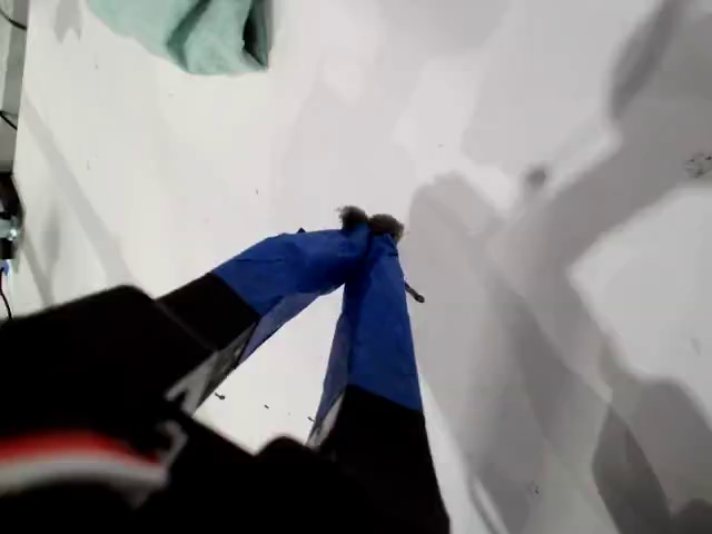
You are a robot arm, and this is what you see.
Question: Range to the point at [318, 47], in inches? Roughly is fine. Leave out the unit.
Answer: 9

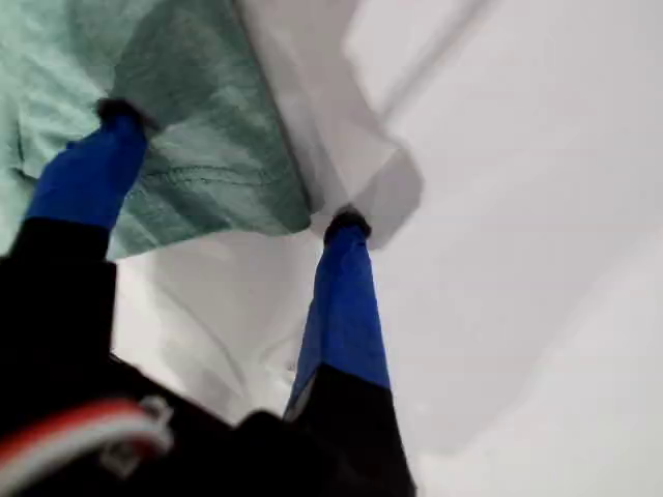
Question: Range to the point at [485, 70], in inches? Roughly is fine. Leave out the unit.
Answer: 5

